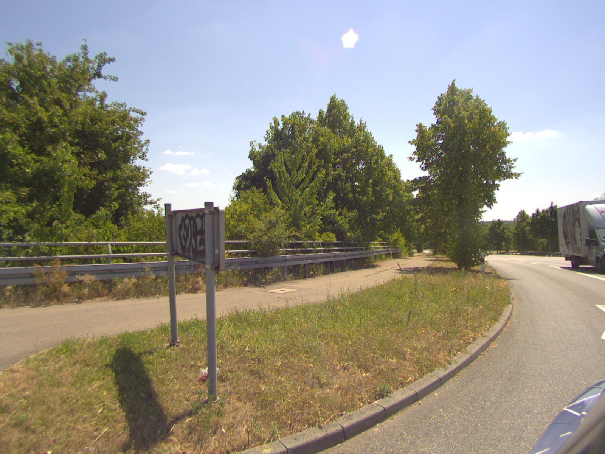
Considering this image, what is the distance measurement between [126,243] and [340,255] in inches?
366

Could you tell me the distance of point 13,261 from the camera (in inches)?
286

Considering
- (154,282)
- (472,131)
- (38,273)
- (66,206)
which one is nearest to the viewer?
(38,273)

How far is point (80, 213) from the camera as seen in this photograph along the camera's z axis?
8.59 m

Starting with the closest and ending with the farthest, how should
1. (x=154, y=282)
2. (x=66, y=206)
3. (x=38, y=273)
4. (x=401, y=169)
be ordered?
1. (x=38, y=273)
2. (x=154, y=282)
3. (x=66, y=206)
4. (x=401, y=169)

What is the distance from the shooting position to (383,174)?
68.6 feet

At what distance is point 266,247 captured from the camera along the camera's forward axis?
10319mm

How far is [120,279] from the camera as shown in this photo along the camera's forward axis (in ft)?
24.1

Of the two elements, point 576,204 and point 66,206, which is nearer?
point 66,206

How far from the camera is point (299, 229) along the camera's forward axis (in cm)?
1270

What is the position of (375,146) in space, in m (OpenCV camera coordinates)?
(3.61, -3.86, 19.09)

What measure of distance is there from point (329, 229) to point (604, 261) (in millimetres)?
12404

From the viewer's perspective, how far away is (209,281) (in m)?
8.96

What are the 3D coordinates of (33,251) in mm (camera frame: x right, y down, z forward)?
(-5361, 464, 7105)

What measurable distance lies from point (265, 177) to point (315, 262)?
464cm

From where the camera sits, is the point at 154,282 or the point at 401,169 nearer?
the point at 154,282

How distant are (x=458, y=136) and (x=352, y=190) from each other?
16.4 ft

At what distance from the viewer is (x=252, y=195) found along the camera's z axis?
12.4 metres

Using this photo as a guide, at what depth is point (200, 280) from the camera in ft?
27.1

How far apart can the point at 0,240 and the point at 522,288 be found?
13633 mm

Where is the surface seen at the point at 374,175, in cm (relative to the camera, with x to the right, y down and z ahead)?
(358, -247, 1901)

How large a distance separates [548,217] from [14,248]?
77311 millimetres

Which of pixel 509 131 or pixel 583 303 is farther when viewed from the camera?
pixel 509 131
